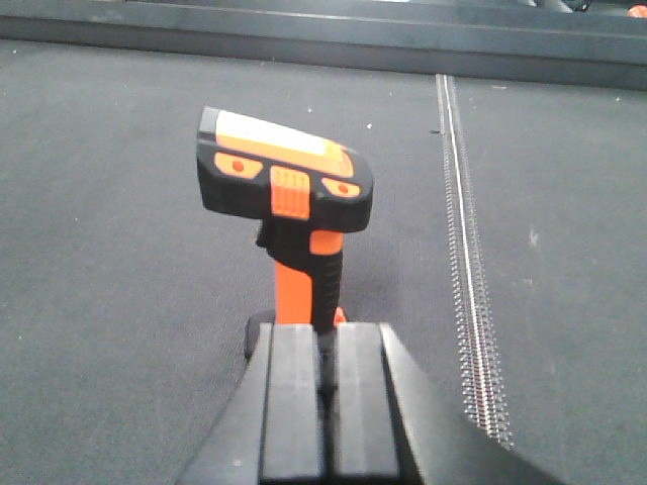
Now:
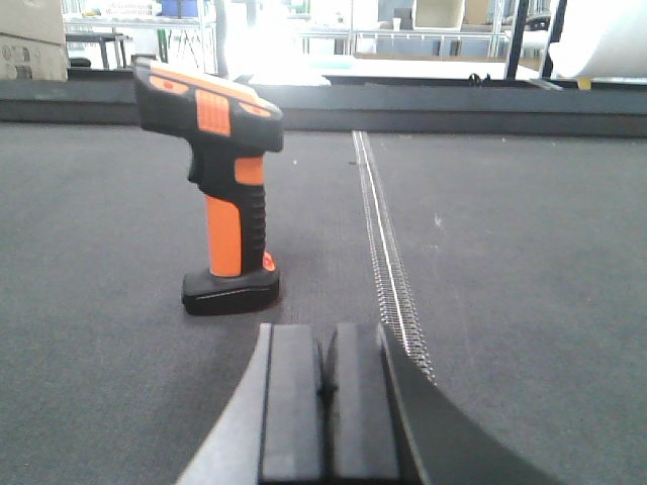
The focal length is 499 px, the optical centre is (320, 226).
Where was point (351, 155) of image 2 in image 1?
[434, 117]
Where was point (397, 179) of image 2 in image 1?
[487, 161]
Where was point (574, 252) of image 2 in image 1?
out of view
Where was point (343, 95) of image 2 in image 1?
[430, 30]
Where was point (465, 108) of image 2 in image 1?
[576, 55]
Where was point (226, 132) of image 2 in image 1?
[305, 216]
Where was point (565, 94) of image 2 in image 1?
out of view
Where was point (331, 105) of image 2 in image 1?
[414, 43]
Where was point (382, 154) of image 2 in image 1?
[470, 117]
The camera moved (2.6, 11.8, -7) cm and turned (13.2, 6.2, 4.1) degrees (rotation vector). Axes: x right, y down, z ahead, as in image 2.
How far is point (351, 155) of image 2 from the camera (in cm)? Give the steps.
Match in image 1: (434, 117)
Lens distortion: small
Corrected for the turn = (434, 117) rotated by (-13.2, -6.2, -4.1) degrees = (372, 229)
Parallax in y = 229 - 155 = 74 px
Pixels from centre = 229 - 226 = 3 px
Depth = (focal length · move down - pixels from centre · move ahead) / parallax = (499 · 11.8 - 3 · (-7)) / 74 = (5888.2 - (-21)) / 74 = 5909.2 / 74 = 79.9 cm
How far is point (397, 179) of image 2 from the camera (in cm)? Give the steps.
Match in image 1: (487, 161)
Lens distortion: small
Corrected for the turn = (487, 161) rotated by (-13.2, -6.2, -4.1) degrees = (427, 267)
Parallax in y = 267 - 179 = 88 px
Pixels from centre = 267 - 226 = 41 px
Depth = (focal length · move down - pixels from centre · move ahead) / parallax = (499 · 11.8 - 41 · (-7)) / 88 = (5888.2 - (-287)) / 88 = 6175.2 / 88 = 70.2 cm
